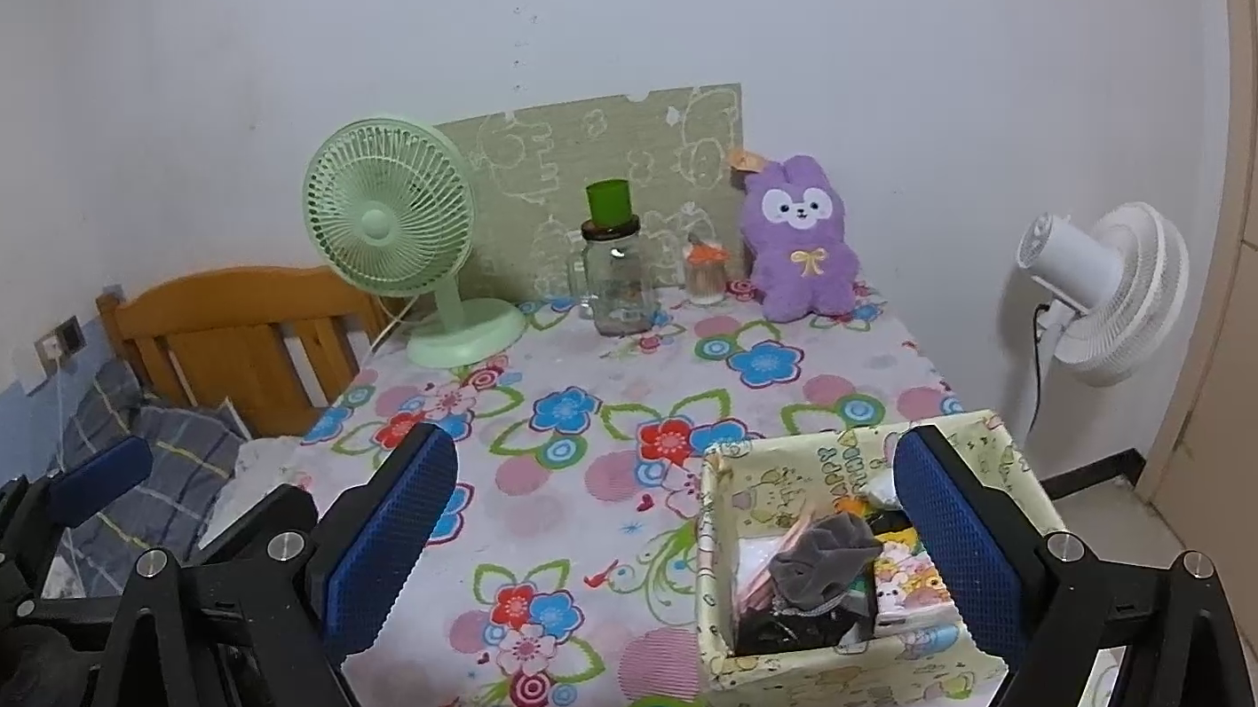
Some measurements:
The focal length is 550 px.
> To get to the white fan at 1114,282, must the purple bunny plush move right or left in the picture?
right
> The green desk fan at 390,210 is where the yellow patterned fabric box at 759,487 has to end up. Which way does it move, left or right?
left
> Going by the picture alone, is the green desk fan at 390,210 up or down from the yellow patterned fabric box at 759,487? One word.
up
> Based on the photo, is the purple bunny plush too wide to grip with fingers that open to 200 mm? (yes/no)
No
> What depth direction, closer to the camera or farther from it, takes the purple bunny plush to the yellow patterned fabric box at 759,487?
closer
> On screen, is the purple bunny plush positioned down or up compared with the yellow patterned fabric box at 759,487?
up
> Does moving the green desk fan at 390,210 to where the yellow patterned fabric box at 759,487 is mean moving it farther from the camera or closer to the camera?
closer
